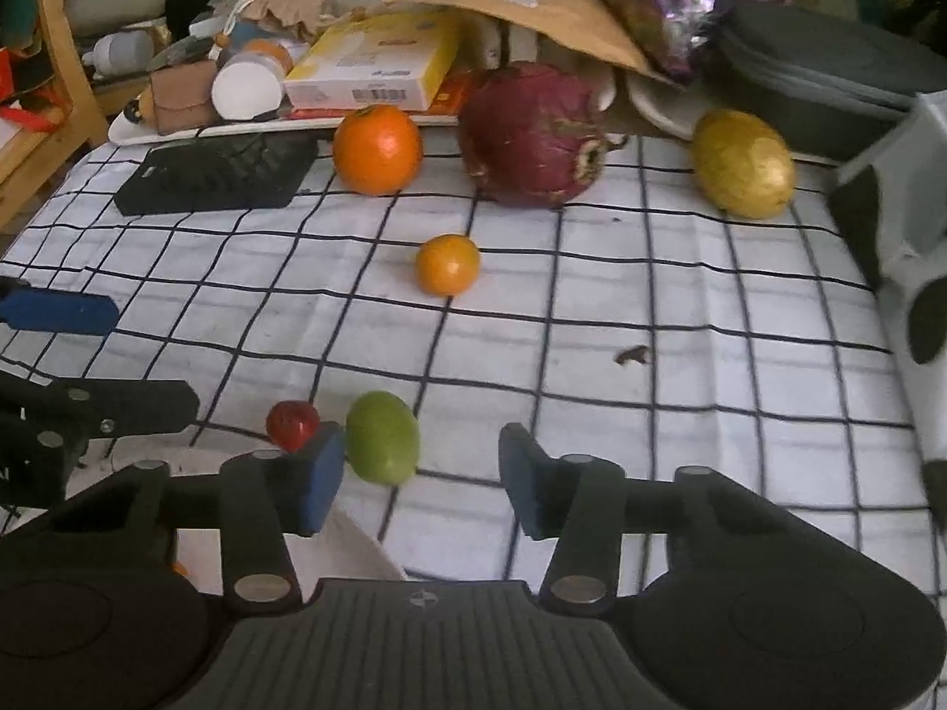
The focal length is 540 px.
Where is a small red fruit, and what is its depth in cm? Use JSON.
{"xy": [291, 421], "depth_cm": 20.1}
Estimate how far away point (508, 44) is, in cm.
34.7
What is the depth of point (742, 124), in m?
0.230
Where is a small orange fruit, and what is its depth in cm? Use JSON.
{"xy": [378, 139], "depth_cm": 27.7}
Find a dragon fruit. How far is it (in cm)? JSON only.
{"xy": [530, 129], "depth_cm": 23.3}
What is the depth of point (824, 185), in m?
0.255
